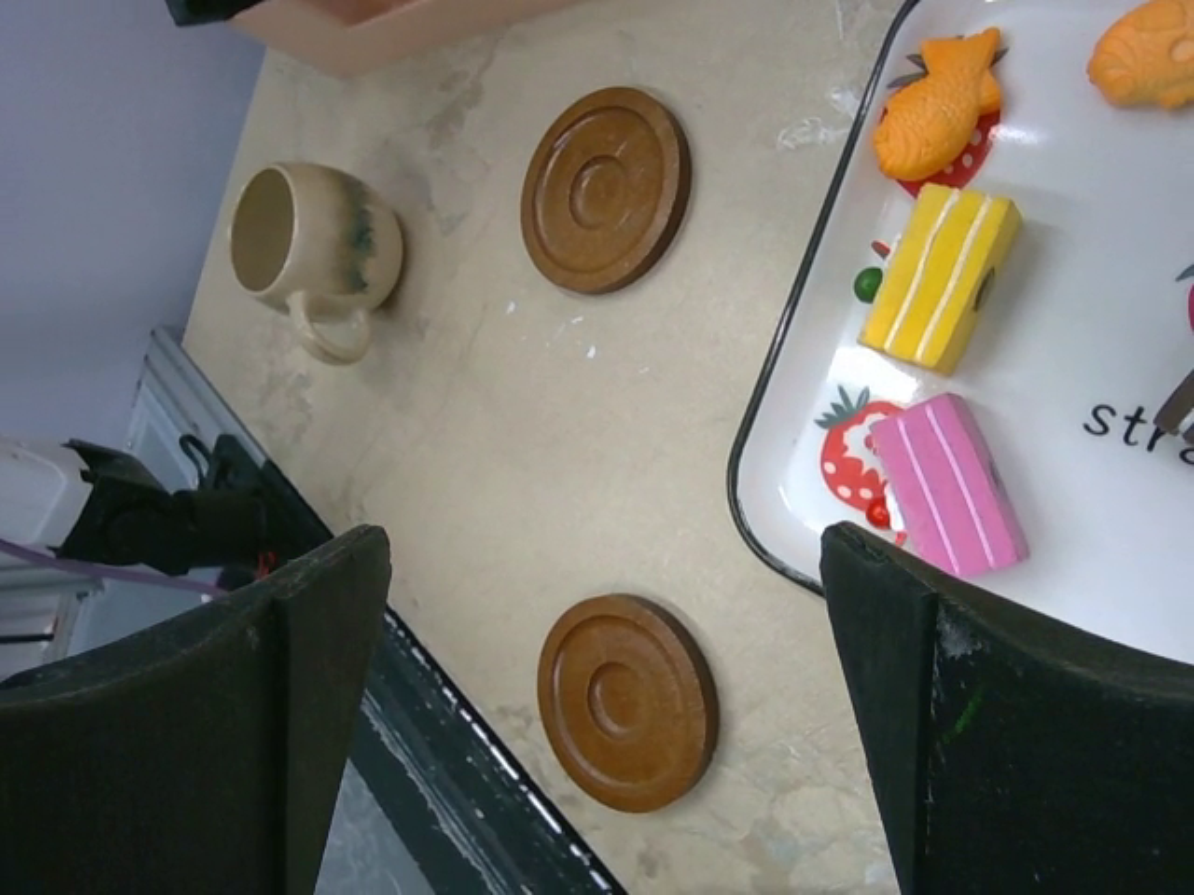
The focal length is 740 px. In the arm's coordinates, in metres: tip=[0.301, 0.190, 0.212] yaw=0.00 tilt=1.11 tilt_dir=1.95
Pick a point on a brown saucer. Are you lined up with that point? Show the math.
Brown saucer: at (627, 698)
Where the gripper would land if lowered straight down: (894, 527)
Gap right in the image ≈ -0.137 m
Gap up in the image ≈ -0.087 m
Image right, in the arm's axes = (cos(yaw), sin(yaw)) = (cos(0.00), sin(0.00)) = (1.000, 0.000)
Image up, in the arm's axes = (-sin(yaw), cos(yaw)) = (0.000, 1.000)
Move = gap right × image right + gap up × image up = -0.137 × (1.000, 0.000) + (-0.087) × (0.000, 1.000) = (-0.137, -0.087) m
Target = tip + move = (0.301, 0.190) + (-0.137, -0.087) = (0.164, 0.103) m
Distance to move = √((-0.137)² + (-0.087)²) = 0.162 m
Lined up (within 0.02 m)? 0.162 ≥ 0.02, so no
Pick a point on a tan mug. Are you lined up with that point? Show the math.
Tan mug: at (312, 237)
Where the gripper would land if lowered straight down: (894, 527)
Gap right in the image ≈ -0.315 m
Gap up in the image ≈ 0.179 m
Image right, in the arm's axes = (cos(yaw), sin(yaw)) = (cos(0.00), sin(0.00)) = (1.000, 0.000)
Image up, in the arm's axes = (-sin(yaw), cos(yaw)) = (0.000, 1.000)
Move = gap right × image right + gap up × image up = -0.315 × (1.000, 0.000) + 0.179 × (0.000, 1.000) = (-0.315, 0.179) m
Target = tip + move = (0.301, 0.190) + (-0.315, 0.179) = (-0.014, 0.369) m
Distance to move = √((-0.315)² + 0.179²) = 0.362 m
Lined up (within 0.02 m)? 0.362 ≥ 0.02, so no
